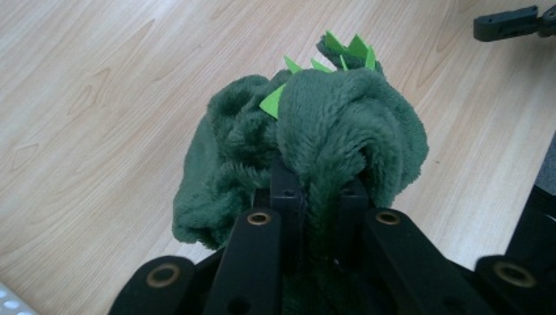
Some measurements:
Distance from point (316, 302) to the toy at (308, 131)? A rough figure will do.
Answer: 5cm
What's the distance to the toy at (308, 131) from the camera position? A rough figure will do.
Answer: 9cm
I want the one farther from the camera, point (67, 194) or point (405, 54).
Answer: Point (405, 54)
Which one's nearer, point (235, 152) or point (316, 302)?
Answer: Point (316, 302)
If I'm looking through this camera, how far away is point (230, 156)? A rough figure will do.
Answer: 12cm
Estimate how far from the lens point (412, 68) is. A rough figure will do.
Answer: 29cm
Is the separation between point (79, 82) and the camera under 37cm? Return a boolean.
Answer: True
